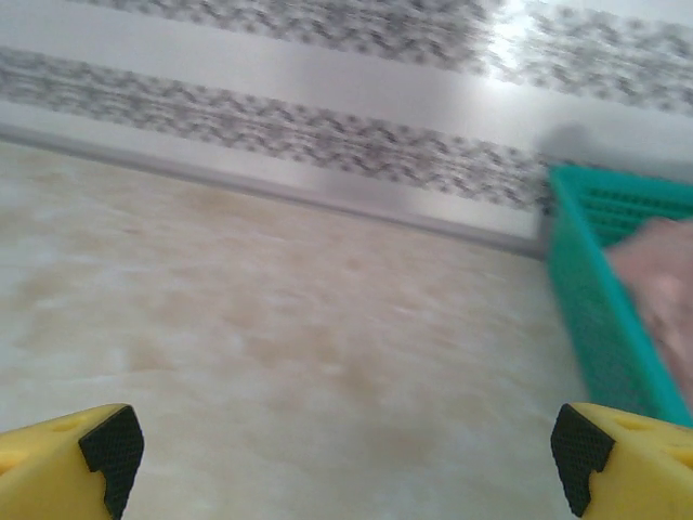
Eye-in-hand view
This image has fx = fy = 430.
Horizontal direction the basket at x=602, y=206 must be moved in the image to align with the gripper: left.
Direction to move the gripper sideways, away from the pink cloth at x=653, y=260: left.
